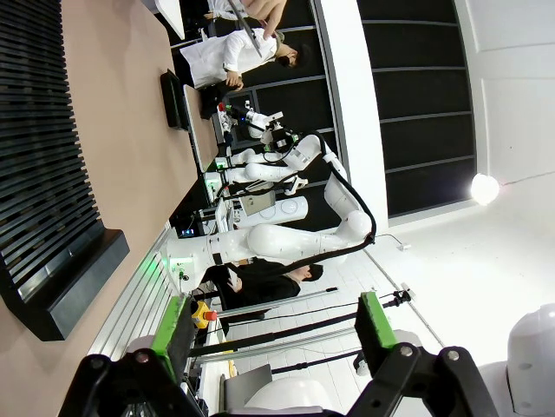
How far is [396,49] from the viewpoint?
461.5cm

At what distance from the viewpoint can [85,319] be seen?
0.934 ft

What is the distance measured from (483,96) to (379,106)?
2.111 m

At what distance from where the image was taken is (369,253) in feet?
16.299

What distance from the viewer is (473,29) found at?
4.172 metres

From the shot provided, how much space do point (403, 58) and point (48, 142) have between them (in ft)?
18.619

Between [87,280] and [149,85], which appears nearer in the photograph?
[87,280]

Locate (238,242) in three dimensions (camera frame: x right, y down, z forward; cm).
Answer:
(-12.9, 10.0, 105.1)

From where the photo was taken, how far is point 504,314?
3.021 metres

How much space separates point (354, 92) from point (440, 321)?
11.481ft

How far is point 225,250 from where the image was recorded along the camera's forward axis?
41.25 inches

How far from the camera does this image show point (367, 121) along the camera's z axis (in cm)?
472.1

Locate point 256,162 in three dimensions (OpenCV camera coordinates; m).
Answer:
(-0.149, -0.356, 2.204)

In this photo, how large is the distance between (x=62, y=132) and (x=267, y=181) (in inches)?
76.99

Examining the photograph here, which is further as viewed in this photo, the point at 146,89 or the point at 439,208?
the point at 439,208

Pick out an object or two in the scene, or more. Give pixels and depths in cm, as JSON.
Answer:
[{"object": "slotted rack", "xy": [48, 200], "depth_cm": 23.8}]

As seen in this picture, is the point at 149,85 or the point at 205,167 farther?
the point at 205,167

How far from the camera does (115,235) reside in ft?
1.069
